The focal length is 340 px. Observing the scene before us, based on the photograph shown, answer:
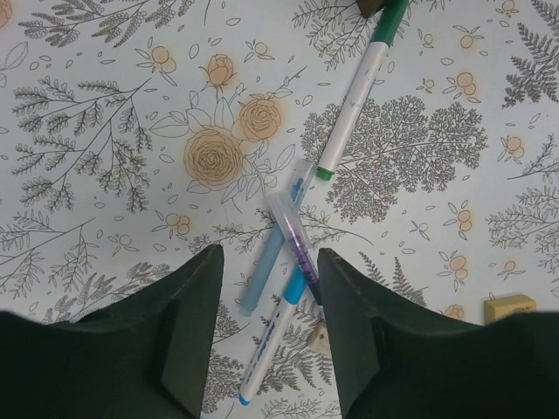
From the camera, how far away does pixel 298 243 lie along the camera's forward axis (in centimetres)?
22.6

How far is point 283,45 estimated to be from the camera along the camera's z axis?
21.9cm

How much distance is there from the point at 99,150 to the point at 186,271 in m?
0.16

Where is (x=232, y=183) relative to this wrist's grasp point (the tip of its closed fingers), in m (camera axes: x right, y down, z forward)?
(-0.026, -0.038, 0.087)

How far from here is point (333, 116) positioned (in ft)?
0.76

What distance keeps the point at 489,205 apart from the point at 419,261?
0.07m

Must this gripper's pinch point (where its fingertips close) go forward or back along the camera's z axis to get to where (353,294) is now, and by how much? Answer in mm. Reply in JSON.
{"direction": "back", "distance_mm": 59}

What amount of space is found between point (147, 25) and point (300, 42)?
9.7cm

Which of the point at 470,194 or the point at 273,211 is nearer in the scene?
the point at 273,211

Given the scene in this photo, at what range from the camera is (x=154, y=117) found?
224 mm

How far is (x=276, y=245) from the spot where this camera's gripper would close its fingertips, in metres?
0.09

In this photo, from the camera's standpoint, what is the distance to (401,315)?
0.08 meters

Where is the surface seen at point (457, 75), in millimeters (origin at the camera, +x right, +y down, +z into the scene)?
(125, -93, 230)

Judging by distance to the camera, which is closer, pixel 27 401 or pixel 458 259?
pixel 27 401

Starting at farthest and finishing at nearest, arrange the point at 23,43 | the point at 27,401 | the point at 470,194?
the point at 470,194
the point at 23,43
the point at 27,401

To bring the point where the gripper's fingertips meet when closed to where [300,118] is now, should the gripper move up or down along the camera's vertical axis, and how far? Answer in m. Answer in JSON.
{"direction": "up", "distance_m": 0.081}

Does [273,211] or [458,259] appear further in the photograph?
[458,259]

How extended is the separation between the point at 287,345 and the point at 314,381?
0.04 metres

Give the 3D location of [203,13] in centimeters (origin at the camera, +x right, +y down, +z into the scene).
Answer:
(-4.3, -12.5, 21.2)

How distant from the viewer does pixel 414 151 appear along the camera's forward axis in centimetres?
23.9

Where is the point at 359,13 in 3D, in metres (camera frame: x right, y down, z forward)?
(0.056, -0.128, 0.218)

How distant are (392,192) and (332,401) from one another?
177 millimetres

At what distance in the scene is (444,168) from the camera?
9.58 inches

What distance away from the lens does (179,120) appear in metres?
0.23

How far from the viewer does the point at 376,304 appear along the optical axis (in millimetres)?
85

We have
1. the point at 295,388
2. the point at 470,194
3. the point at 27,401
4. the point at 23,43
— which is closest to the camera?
the point at 27,401

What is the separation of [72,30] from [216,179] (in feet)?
0.41
